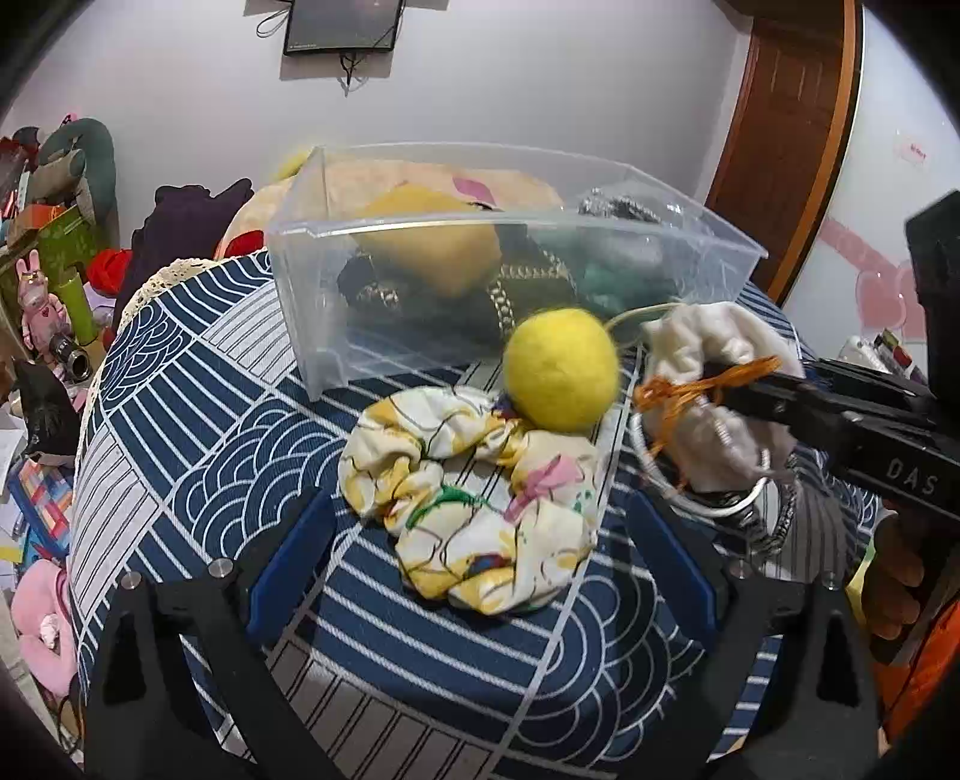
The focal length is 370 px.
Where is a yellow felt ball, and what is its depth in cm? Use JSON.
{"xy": [561, 366], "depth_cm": 11.7}
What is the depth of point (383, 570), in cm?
10.5
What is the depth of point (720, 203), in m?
1.67
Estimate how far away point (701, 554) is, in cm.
7.0
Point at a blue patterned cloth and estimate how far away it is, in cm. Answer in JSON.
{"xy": [204, 431], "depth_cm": 12.6}
